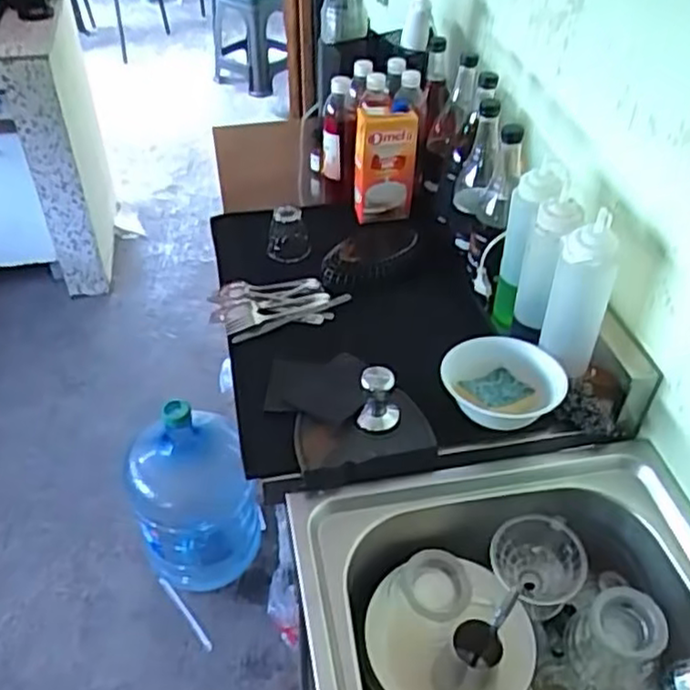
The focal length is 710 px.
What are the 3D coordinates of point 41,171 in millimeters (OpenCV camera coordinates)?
(-1007, -575, 2342)

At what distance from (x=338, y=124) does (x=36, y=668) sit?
52.35 inches

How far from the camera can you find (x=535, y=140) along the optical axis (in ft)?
4.02

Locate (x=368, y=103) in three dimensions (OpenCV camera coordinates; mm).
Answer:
(45, -458, 1341)

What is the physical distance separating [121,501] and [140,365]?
627 millimetres

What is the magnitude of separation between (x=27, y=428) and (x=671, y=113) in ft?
6.46

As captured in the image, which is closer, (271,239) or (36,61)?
(271,239)

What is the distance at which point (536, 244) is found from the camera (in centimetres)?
96.5

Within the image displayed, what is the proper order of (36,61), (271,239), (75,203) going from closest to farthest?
(271,239), (36,61), (75,203)

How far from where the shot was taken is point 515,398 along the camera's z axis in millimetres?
943

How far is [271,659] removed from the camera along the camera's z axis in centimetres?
153.6

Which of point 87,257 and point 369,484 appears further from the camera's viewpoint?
point 87,257

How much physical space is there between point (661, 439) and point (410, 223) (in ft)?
2.00

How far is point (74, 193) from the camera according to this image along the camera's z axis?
2.38 m

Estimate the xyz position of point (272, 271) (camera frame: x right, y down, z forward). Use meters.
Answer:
(-0.126, -0.130, 1.239)

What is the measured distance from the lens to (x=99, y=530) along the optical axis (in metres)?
1.78

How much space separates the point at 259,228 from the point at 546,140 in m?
0.52

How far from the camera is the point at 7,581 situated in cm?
169.8

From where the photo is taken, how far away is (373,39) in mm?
1471

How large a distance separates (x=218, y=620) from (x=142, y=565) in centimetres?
23.4

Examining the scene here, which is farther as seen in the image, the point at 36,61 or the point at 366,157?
the point at 36,61

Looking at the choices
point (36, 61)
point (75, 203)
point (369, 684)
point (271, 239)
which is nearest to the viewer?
point (369, 684)

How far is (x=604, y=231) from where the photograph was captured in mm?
854
